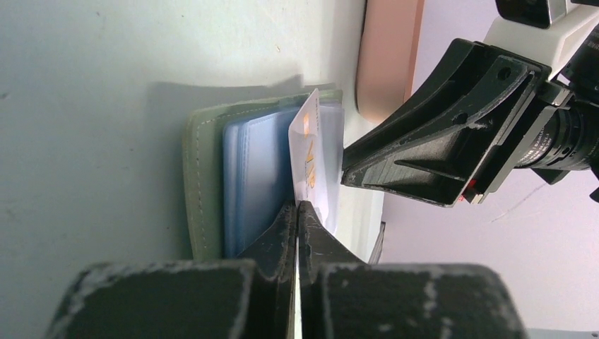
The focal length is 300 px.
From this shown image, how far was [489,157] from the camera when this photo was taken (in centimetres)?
20.0

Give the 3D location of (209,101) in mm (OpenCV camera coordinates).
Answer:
(-29, -22, 96)

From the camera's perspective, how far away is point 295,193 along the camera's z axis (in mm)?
140

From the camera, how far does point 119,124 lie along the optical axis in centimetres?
6.9

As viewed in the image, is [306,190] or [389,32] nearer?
[306,190]

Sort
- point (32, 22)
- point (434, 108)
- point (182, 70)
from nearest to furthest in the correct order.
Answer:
point (32, 22), point (182, 70), point (434, 108)

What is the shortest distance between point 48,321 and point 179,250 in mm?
35

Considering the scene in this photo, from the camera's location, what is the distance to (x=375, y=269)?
33mm

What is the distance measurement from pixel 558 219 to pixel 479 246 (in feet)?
0.51

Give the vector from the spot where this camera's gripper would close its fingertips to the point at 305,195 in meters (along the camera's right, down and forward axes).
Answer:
(0.004, -0.005, 0.004)

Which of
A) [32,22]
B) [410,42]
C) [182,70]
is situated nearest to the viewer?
[32,22]

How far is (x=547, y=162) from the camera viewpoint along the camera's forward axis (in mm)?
215

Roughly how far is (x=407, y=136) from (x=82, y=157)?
0.573ft

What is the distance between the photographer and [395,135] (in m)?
0.21

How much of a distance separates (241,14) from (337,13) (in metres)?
0.12

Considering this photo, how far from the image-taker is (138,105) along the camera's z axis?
0.07 m

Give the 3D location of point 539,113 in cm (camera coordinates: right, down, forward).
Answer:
(13.9, -3.3, 17.5)

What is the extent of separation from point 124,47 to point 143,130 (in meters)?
0.02

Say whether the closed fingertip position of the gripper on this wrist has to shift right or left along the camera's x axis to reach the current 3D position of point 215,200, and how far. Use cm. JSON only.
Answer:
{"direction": "left", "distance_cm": 2.6}

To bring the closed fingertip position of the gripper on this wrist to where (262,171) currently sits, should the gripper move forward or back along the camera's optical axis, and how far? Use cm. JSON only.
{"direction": "back", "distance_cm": 3.5}

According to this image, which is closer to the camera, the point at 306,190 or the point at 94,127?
the point at 94,127

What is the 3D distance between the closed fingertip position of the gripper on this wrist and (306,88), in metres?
0.07

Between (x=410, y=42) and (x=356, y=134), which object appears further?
(x=356, y=134)

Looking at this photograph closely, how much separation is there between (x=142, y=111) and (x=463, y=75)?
0.20 metres

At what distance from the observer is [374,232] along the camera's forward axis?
0.60 meters

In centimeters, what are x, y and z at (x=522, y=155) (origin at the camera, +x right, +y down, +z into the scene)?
(14.2, -1.0, 19.3)

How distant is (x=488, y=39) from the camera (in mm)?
209
